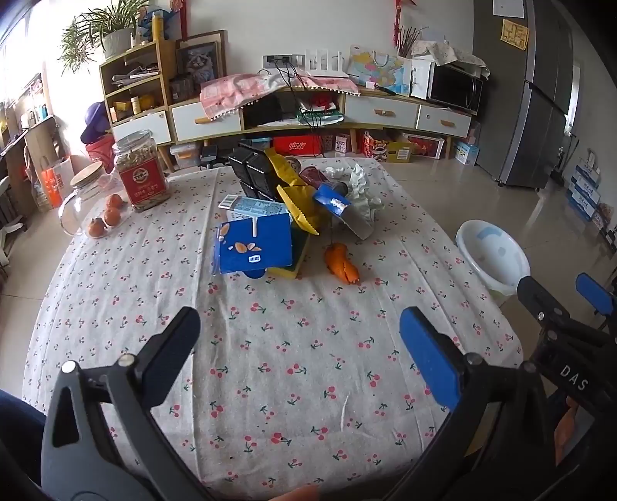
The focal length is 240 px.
Prompt: Depth estimate for the cherry-print cloth near [293, 366], please. Report lengths in inches.
Response: Depth: 8.6 inches.

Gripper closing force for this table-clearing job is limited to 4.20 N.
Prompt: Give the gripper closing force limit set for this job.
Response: 4.20 N

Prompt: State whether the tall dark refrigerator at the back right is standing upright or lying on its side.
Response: Standing upright

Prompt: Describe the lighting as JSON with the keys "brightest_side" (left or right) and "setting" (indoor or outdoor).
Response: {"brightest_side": "left", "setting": "indoor"}

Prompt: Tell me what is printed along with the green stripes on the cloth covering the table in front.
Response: The cloth has no green stripes; it is pale with a small red floral or cherry-like print.

